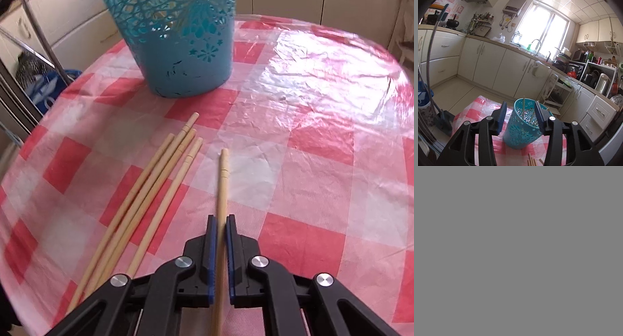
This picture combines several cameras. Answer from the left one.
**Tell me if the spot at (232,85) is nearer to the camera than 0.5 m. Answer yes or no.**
yes

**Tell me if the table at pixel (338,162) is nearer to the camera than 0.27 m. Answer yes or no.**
yes

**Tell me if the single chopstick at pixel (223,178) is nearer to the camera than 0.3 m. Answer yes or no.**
yes

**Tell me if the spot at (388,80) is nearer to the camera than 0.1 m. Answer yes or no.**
no

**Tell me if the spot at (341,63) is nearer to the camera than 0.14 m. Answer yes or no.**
no

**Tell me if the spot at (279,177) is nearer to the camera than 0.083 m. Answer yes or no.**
no

